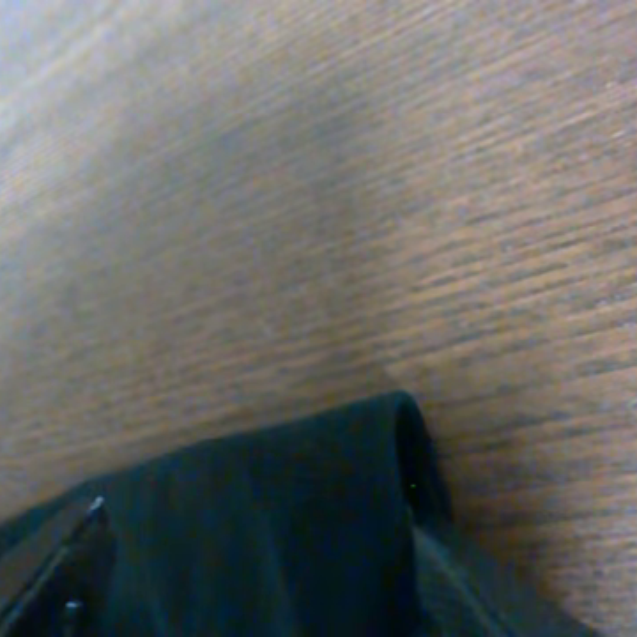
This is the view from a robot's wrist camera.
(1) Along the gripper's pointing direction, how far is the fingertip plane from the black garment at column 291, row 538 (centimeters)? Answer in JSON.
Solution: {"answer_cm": 1.0}
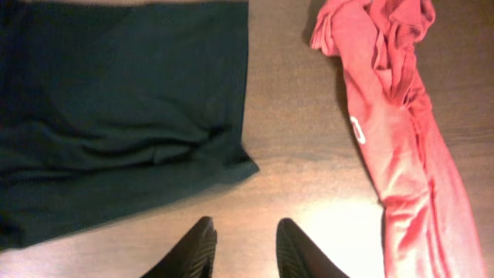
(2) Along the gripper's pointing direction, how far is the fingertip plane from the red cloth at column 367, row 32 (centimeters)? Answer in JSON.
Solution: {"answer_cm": 32.2}
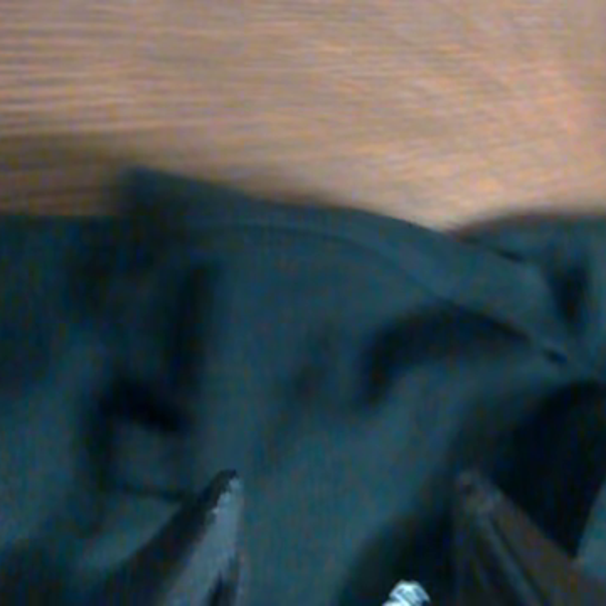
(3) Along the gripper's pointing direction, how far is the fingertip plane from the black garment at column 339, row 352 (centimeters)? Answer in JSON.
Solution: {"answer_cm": 9.1}
